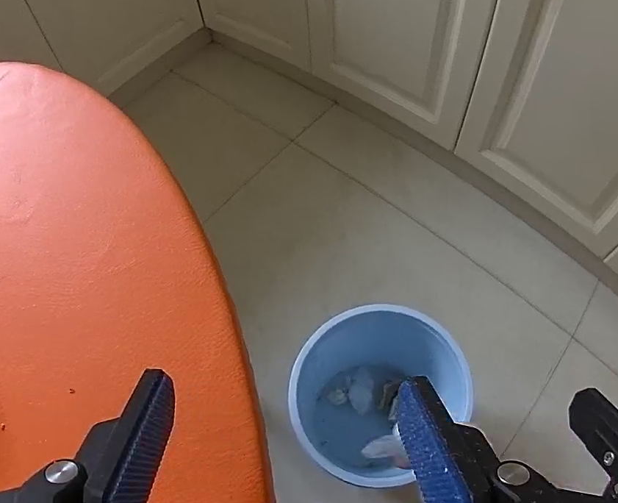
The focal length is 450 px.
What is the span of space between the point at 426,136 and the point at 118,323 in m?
0.915

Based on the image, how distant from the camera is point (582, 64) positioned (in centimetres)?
56.0

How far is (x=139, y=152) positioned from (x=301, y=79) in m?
1.036

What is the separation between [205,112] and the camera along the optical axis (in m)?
1.145

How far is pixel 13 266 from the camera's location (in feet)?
0.546

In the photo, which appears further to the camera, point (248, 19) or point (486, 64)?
point (248, 19)

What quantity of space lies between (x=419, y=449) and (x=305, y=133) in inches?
41.14

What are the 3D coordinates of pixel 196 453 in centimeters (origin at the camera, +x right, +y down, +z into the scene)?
(-3.5, 6.3, 13.2)

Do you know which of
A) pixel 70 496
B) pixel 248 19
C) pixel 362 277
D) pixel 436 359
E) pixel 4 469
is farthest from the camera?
pixel 248 19

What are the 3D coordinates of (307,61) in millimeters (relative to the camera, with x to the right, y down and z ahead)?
(0, -459, 1049)

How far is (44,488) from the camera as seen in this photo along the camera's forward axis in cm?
6.4

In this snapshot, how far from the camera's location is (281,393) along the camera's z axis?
0.815 metres

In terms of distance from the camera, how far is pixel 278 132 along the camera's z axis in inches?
43.11

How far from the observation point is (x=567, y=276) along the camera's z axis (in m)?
0.888

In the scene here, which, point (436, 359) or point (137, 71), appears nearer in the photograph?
point (436, 359)

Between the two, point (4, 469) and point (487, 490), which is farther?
point (4, 469)

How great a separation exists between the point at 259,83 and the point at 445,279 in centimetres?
70.7

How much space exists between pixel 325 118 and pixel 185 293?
3.322 feet

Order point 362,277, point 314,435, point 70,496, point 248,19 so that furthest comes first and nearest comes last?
point 248,19 → point 362,277 → point 314,435 → point 70,496

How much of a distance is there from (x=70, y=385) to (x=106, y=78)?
3.674ft

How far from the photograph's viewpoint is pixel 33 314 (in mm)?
156

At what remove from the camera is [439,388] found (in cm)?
63.1

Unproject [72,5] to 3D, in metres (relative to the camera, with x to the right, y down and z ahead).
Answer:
(-0.522, -0.561, 0.830)
